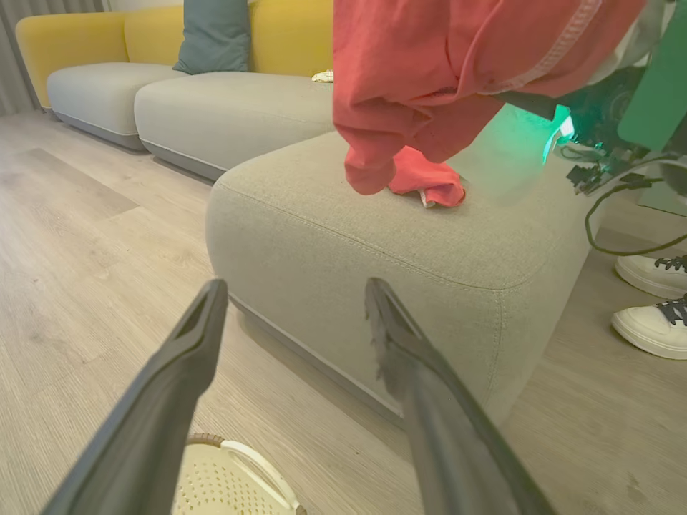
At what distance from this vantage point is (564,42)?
0.139 meters

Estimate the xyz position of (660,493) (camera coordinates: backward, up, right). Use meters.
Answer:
(-0.549, -0.354, 0.475)

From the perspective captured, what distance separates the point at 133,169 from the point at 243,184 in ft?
4.268

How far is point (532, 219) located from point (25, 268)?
4.012 ft

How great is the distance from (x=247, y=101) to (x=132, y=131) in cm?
89.4

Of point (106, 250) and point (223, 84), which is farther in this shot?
point (223, 84)

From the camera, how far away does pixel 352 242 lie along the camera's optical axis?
446 mm

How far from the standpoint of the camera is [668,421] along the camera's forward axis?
652 mm

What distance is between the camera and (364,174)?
0.788ft

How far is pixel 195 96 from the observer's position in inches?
49.63

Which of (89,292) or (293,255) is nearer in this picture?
(293,255)

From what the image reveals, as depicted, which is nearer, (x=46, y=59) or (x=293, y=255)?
(x=293, y=255)

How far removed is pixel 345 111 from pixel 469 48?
0.071 meters

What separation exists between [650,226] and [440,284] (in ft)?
4.266

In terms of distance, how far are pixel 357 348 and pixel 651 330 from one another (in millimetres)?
682

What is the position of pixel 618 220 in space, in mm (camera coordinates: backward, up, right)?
(-1293, 129, 955)

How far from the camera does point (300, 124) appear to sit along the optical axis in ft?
3.253

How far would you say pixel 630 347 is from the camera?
80.0 cm

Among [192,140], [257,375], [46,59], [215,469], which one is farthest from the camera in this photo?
[46,59]

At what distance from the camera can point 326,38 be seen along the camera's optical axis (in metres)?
1.443

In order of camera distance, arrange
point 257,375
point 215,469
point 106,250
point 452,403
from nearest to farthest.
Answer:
point 452,403
point 215,469
point 257,375
point 106,250

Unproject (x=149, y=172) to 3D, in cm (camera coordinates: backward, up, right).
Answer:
(-151.5, 38.8, -88.7)

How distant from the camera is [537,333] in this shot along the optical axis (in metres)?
0.427
